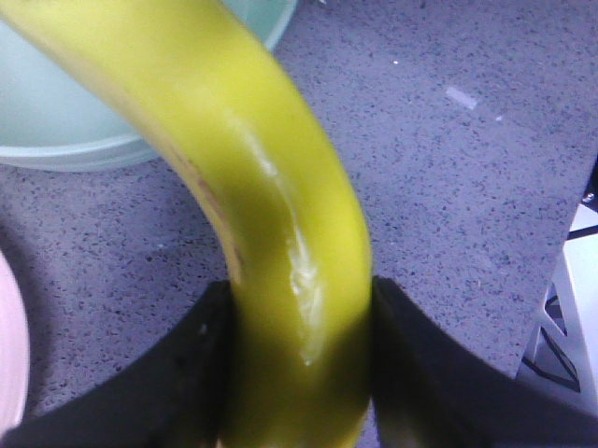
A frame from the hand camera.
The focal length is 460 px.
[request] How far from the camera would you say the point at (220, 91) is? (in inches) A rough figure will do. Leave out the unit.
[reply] 4
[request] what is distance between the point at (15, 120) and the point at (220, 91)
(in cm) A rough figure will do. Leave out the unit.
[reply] 19
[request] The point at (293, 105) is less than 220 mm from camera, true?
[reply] Yep.
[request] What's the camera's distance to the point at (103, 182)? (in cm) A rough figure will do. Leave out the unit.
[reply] 25
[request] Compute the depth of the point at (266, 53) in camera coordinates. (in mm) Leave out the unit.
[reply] 96
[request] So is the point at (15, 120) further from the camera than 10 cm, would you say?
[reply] Yep.
